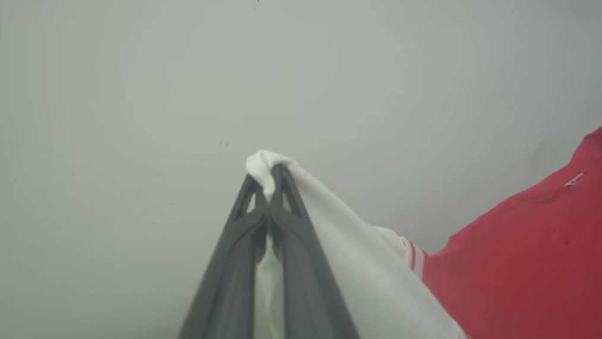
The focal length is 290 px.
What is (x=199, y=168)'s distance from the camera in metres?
0.530

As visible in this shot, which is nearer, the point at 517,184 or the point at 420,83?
the point at 420,83

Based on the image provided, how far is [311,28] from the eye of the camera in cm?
52.4

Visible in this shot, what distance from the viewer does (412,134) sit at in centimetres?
62.0

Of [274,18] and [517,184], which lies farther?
[517,184]

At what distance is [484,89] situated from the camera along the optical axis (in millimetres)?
638

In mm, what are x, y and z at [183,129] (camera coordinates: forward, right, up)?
(508, -211, 72)

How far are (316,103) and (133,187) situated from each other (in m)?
0.373

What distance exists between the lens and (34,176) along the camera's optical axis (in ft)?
1.524

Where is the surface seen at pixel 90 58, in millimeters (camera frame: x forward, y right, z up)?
(446, -349, 184)

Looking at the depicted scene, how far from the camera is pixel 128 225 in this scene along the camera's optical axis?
1.716 feet

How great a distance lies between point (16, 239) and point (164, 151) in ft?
1.028

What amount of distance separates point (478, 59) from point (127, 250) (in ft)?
2.645

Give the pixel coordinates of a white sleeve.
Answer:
[340,258]

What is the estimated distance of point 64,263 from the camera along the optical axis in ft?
1.677

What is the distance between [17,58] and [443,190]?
0.848 metres

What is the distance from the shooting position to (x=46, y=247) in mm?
497

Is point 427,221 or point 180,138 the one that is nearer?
point 180,138
